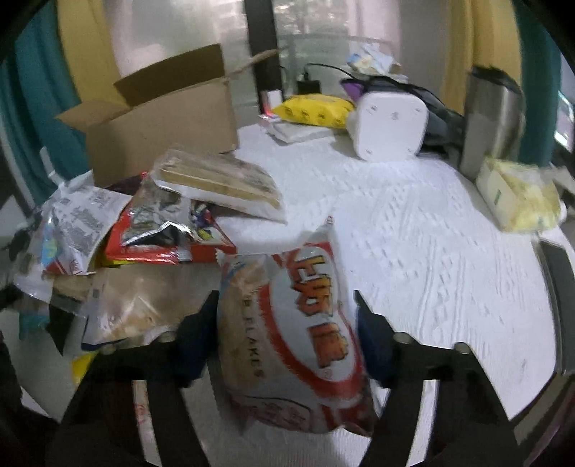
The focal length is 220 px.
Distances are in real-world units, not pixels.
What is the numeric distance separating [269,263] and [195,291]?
0.080 m

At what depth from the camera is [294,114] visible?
0.338 metres

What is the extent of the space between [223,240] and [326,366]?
0.116 metres

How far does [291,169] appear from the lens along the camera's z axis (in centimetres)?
28.3

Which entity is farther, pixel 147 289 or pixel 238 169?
pixel 238 169

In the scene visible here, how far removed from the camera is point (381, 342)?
7.3 cm

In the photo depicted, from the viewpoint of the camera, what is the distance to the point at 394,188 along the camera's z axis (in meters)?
0.224

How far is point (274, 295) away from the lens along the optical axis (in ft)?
0.283

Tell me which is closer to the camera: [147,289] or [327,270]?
[327,270]

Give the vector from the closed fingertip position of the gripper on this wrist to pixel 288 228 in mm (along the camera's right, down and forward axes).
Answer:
(2, -43, 74)

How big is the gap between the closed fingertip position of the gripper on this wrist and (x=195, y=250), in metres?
0.070

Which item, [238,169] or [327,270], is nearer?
[327,270]

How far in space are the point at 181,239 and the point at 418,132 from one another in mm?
301

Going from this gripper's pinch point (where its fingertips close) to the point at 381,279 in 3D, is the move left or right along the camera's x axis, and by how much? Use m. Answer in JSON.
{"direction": "right", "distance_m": 0.071}

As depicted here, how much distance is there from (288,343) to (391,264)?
0.389 feet

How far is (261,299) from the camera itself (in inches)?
3.41

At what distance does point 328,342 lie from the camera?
0.072 meters

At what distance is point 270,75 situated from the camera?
450 mm

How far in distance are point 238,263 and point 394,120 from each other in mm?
250

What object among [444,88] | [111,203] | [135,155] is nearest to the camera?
[111,203]

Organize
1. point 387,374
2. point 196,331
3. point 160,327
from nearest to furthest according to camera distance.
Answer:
1. point 387,374
2. point 196,331
3. point 160,327

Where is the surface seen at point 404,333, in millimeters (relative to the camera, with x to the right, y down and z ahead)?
(50, 41, 76)

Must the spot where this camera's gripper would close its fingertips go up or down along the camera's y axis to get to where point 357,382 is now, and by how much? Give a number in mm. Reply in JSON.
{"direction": "down", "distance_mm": 18}

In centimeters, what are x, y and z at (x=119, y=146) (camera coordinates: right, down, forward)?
(-27.8, -15.0, 27.4)

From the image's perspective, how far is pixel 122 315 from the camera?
0.112 meters

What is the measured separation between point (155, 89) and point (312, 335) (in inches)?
23.67

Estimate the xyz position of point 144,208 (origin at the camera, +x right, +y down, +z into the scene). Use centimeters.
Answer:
(-10.7, -2.0, 14.3)
